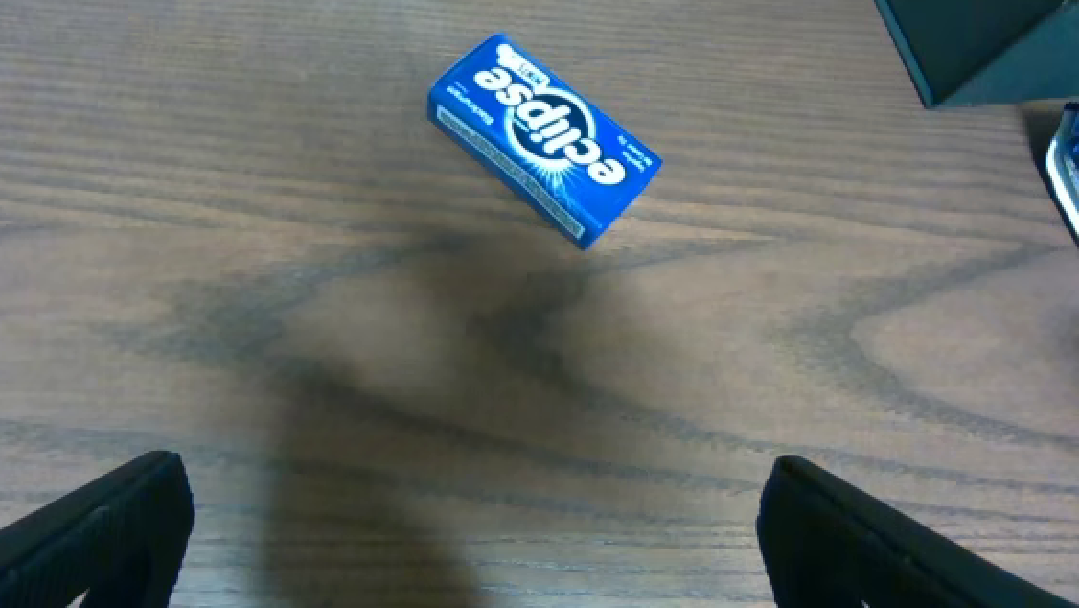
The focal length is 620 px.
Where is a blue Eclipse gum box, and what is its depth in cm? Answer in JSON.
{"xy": [573, 163], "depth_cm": 20.6}
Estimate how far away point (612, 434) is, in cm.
19.9
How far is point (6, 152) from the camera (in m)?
0.218
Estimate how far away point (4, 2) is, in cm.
24.0
